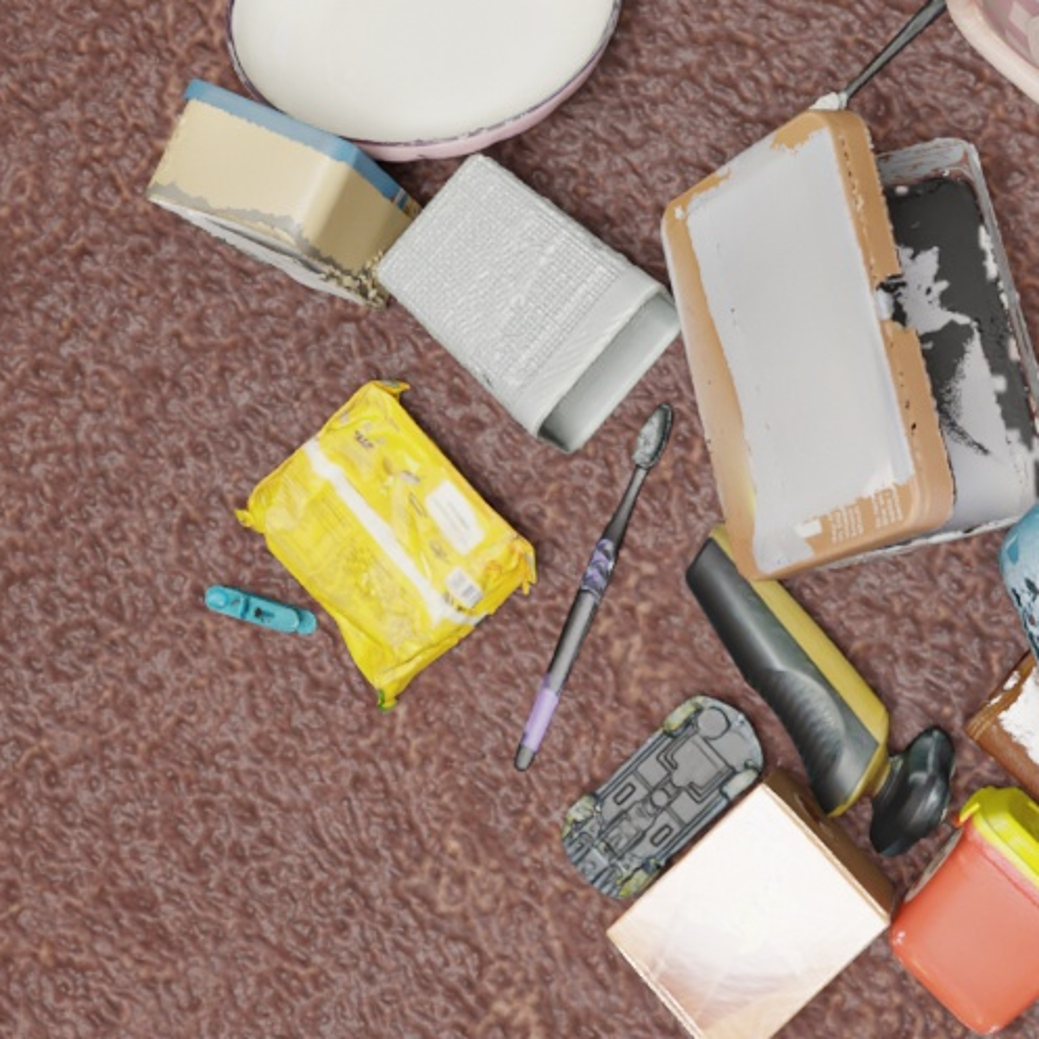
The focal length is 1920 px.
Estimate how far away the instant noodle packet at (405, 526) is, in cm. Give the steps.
Edges: (308, 438), (468, 635)
Real size parallel to the image plane ≈ 12.2 cm
Size in the image = √((468 − 308)² + (635 − 438)²) = 254 px
Depth = focal length × real size ÷ size in the image = 1920 × 12.2 ÷ 254 = 92.2 cm
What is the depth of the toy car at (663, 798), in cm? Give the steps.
Edges: (580, 874), (745, 715)
Real size parallel to the image plane ≈ 10.5 cm
Size in the image = √((745 − 580)² + (874 − 715)²) = 229 px
Depth = focal length × real size ÷ size in the image = 1920 × 10.5 ÷ 229 = 88.0 cm
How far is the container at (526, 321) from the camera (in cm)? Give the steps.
Edges: (421, 211), (631, 390)
Real size parallel to the image plane ≈ 13.0 cm
Size in the image = √((631 − 421)² + (390 − 211)²) = 276 px
Depth = focal length × real size ÷ size in the image = 1920 × 13.0 ÷ 276 = 90.4 cm
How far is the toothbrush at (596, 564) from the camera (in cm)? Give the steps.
Edges: (668, 403), (516, 768)
Real size parallel to the image plane ≈ 18.8 cm
Size in the image = √((668 − 516)² + (768 − 403)²) = 395 px
Depth = focal length × real size ÷ size in the image = 1920 × 18.8 ÷ 395 = 91.4 cm
